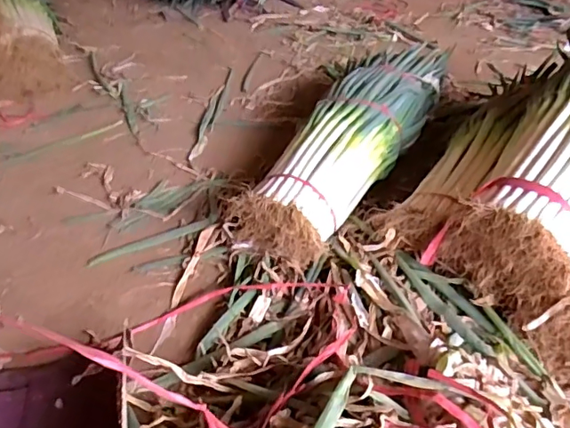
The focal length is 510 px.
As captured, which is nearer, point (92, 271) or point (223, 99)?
point (92, 271)

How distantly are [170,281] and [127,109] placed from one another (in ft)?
2.537

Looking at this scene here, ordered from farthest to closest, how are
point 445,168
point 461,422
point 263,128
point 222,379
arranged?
point 263,128
point 445,168
point 222,379
point 461,422

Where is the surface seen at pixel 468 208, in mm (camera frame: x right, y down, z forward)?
(346, -10, 969)

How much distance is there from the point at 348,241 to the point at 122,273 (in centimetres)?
50.4

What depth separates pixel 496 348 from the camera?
3.238ft

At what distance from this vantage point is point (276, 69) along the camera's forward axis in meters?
1.948

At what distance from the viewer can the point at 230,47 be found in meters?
2.079

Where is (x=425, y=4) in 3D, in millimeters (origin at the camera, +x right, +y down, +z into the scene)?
(734, -1092, 2680)

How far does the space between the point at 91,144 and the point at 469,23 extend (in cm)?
189.4

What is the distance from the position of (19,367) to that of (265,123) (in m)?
0.992

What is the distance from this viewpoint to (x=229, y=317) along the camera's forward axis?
40.19 inches

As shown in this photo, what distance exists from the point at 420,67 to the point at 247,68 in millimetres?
691

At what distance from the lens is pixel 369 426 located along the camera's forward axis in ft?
2.269

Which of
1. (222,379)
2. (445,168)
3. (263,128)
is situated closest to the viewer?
(222,379)

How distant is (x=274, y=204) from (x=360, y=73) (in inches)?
23.78

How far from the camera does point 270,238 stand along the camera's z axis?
1.133 meters

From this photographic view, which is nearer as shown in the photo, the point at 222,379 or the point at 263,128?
the point at 222,379

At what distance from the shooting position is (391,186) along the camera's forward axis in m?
1.376

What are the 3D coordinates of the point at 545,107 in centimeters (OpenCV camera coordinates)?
(55.5, -22.7, 109.3)

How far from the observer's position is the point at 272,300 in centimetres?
104.8

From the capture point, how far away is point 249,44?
212.4cm

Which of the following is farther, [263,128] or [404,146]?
[263,128]
